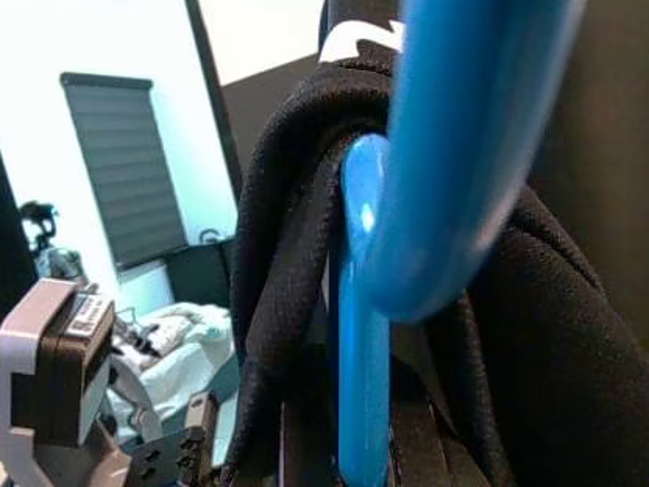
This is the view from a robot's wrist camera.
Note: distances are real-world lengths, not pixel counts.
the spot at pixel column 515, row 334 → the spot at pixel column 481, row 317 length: 0.6 cm.
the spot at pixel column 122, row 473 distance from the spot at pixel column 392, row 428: 16.3 cm.
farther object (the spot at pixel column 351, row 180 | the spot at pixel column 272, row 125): The spot at pixel column 272, row 125.
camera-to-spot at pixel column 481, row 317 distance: 10.2 cm.
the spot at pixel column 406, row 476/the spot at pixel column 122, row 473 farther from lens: The spot at pixel column 122, row 473.
